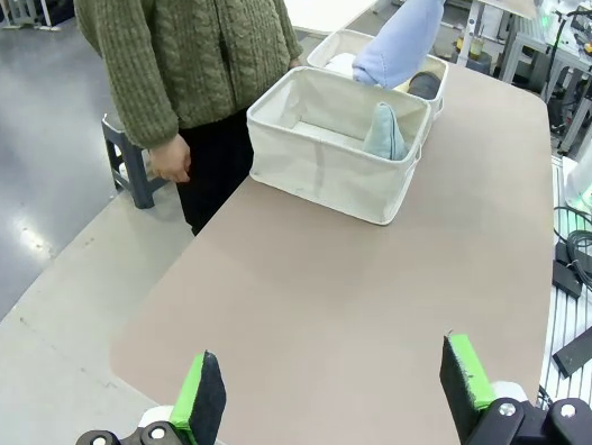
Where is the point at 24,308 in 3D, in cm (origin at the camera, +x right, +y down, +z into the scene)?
(-118.7, 36.6, 147.5)

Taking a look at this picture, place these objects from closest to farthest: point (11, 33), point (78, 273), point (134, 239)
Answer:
point (78, 273) → point (134, 239) → point (11, 33)

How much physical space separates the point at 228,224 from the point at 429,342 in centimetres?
37.4

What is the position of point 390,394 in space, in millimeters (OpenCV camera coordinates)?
(127, 229, 501)

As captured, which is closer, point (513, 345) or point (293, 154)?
point (513, 345)

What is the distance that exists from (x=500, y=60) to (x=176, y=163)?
9.072 feet

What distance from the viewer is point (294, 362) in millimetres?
528

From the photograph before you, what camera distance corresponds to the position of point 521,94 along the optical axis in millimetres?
1061

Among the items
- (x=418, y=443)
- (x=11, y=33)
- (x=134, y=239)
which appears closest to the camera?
(x=418, y=443)

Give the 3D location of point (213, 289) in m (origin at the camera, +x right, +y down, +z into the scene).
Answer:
(-0.123, 0.100, 0.597)

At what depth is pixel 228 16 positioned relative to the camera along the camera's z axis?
716 millimetres

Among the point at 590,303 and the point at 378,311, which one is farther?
the point at 590,303

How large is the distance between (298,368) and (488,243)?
0.409m

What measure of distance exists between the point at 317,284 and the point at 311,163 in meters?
0.198

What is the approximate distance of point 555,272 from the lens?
2.627 feet

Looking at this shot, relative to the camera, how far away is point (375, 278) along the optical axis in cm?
62.4

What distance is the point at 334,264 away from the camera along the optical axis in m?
0.637

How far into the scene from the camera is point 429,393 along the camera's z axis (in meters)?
0.502

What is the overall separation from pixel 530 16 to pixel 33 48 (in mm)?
4205

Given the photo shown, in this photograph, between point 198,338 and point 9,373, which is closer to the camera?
point 198,338

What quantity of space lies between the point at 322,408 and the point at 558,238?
0.775 metres

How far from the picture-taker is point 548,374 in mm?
657

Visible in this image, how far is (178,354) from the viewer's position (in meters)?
0.525
